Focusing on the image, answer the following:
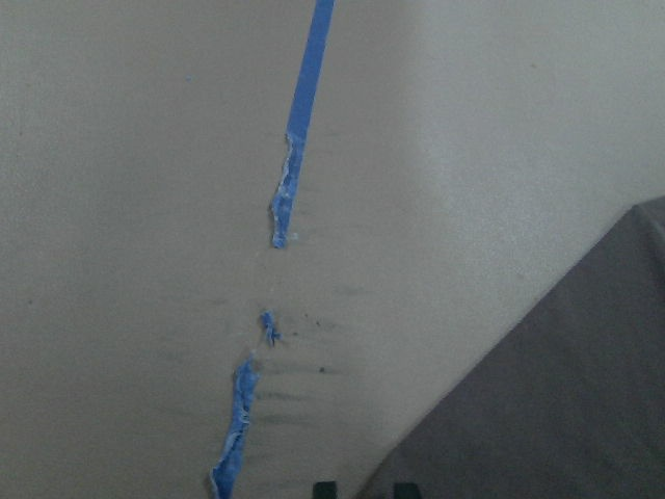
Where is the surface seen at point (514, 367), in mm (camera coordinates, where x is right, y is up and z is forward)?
(71, -45, 190)

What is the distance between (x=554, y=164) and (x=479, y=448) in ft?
0.474

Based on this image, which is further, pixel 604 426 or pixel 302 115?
pixel 302 115

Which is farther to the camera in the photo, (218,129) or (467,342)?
(218,129)

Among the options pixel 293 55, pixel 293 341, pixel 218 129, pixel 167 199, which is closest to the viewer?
pixel 293 341

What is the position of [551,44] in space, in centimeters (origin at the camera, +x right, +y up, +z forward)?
(12.8, 12.2, 28.4)

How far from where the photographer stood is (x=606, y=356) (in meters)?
0.197

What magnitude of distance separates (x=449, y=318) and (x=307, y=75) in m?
0.140

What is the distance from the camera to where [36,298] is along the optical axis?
177 mm

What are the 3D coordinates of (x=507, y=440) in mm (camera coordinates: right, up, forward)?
(64, -69, 177)

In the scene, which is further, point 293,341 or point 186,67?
point 186,67

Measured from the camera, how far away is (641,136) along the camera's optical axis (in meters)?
0.259

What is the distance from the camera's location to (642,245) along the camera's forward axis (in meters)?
0.226

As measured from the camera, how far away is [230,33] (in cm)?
25.2

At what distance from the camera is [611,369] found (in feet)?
0.640

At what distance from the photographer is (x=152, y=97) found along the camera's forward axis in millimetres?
226

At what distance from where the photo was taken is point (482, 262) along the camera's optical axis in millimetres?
210

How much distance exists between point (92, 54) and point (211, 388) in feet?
0.568

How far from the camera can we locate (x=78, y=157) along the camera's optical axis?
206 mm

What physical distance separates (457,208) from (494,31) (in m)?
0.130

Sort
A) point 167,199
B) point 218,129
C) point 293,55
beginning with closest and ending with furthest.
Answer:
point 167,199 < point 218,129 < point 293,55

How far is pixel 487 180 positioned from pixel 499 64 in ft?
0.269
